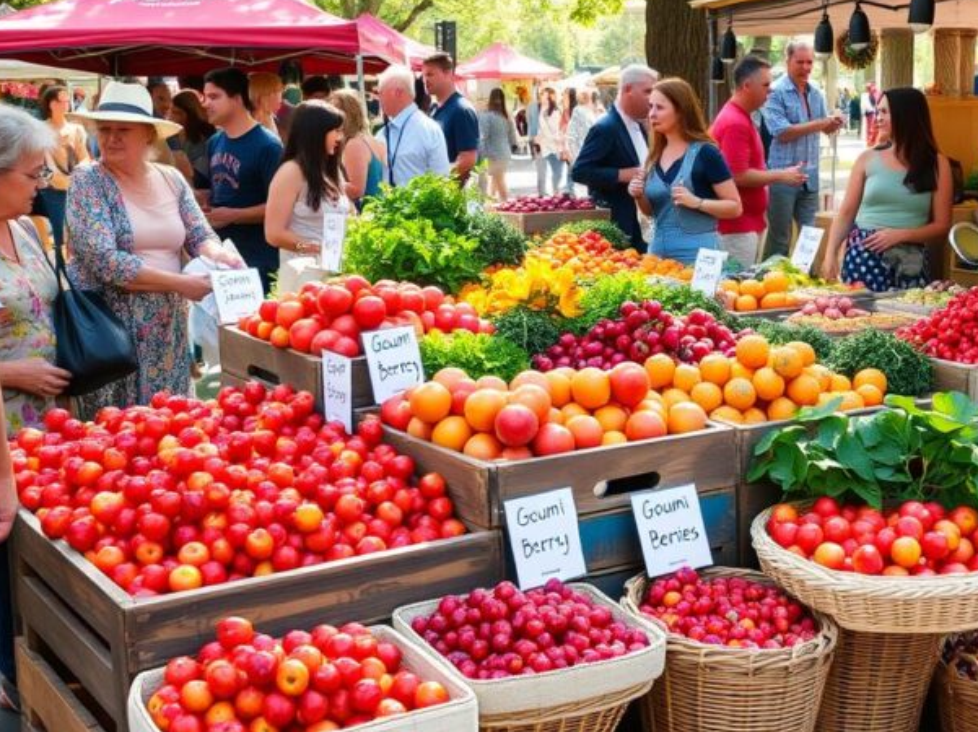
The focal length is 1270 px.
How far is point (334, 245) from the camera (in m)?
5.559
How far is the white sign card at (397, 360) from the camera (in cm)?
360.5
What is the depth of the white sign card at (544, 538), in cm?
307.8
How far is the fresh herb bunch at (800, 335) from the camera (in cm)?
426.6
